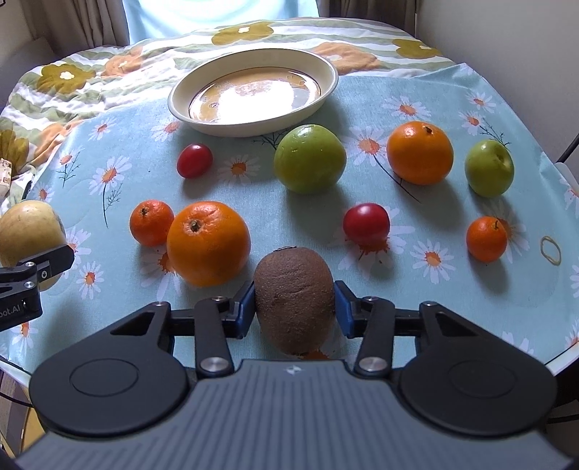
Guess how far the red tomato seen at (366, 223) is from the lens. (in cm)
I'd estimate 17.7 centimeters.
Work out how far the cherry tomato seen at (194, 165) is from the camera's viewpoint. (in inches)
Depth: 8.9 inches.
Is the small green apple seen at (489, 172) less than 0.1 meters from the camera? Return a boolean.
False
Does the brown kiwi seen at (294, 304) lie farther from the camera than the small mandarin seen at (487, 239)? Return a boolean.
False
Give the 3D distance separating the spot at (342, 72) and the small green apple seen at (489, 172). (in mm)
About 624 millimeters, straight-line.
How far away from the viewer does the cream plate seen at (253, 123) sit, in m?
Around 0.226 meters.
